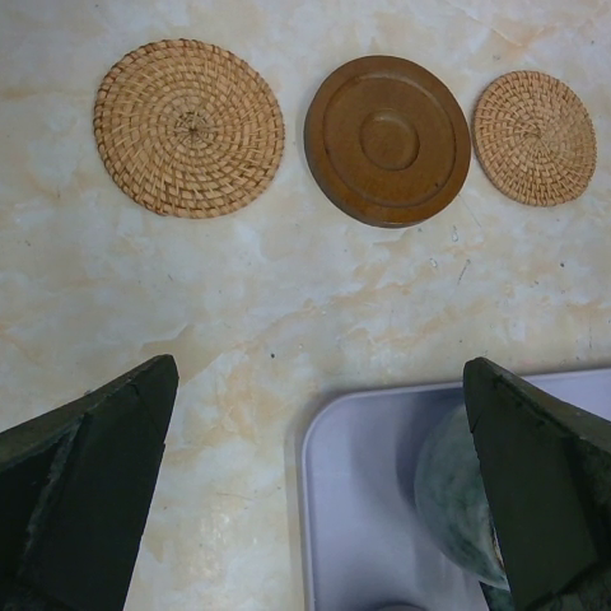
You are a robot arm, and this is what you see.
After giving the photo a quarter turn to the right, is the gripper below or above the brown disc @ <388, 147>?
Above
Should the camera swing left or right to carry the woven coaster @ <187, 124> away from the centre of the view?
Right
A puck slides from the woven coaster @ <187, 124> horizontally toward the left border of the image. Will it go over the image's central vertical line?
No
